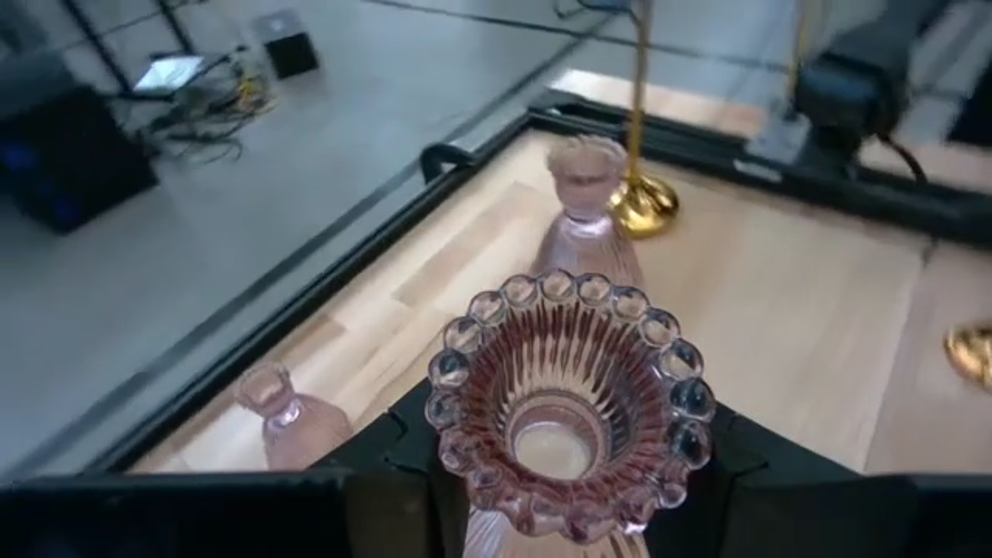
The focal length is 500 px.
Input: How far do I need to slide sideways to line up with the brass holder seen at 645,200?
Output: 0.085 m to the right.
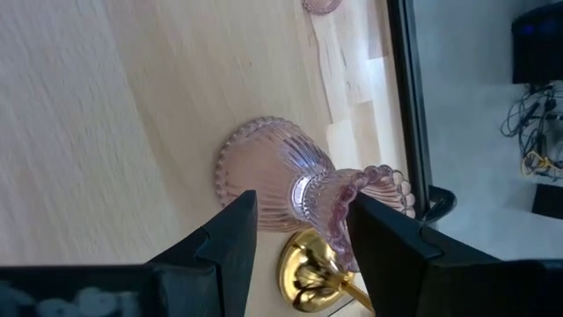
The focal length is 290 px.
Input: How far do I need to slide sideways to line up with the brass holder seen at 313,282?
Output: 0.012 m to the right.
